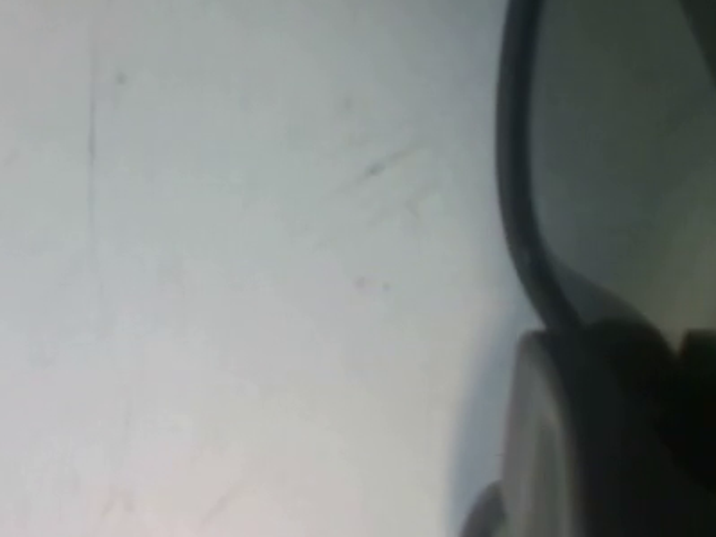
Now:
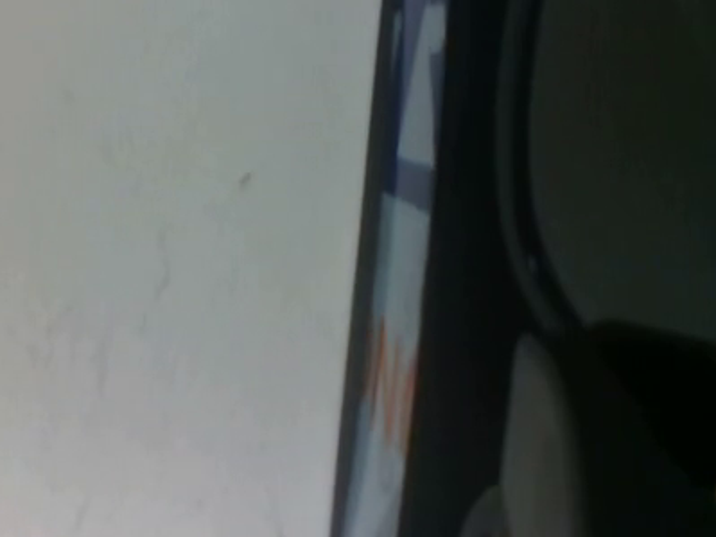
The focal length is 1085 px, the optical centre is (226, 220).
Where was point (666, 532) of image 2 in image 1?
on the gripper
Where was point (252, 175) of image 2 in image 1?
out of view
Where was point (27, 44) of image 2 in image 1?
out of view
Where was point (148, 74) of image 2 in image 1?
out of view
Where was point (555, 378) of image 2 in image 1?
on the gripper
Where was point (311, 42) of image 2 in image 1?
out of view
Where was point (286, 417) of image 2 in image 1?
out of view
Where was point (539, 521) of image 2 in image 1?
on the gripper
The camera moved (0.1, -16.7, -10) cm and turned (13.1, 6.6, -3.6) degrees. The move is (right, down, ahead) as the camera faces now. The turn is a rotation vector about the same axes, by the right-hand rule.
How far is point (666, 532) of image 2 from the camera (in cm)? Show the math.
Same point in image 1: it moves with the camera, so can't triangulate
Estimated depth ≈ 6.4 cm
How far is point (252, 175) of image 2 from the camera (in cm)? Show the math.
Same point in image 1: out of view, so can't triangulate
Estimated depth ≈ 21.3 cm
